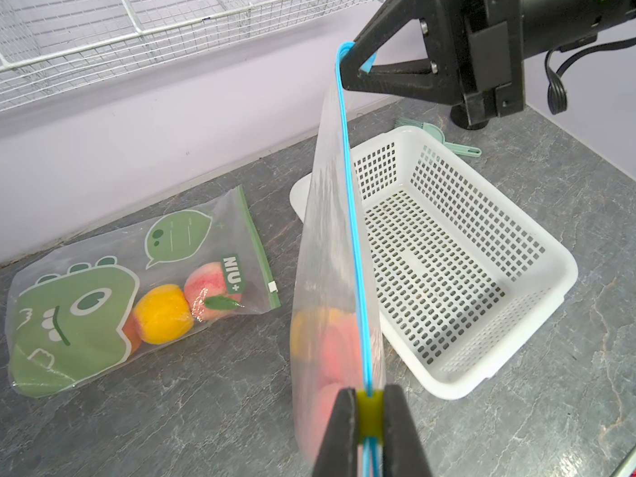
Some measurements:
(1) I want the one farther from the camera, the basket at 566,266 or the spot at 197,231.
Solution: spot at 197,231
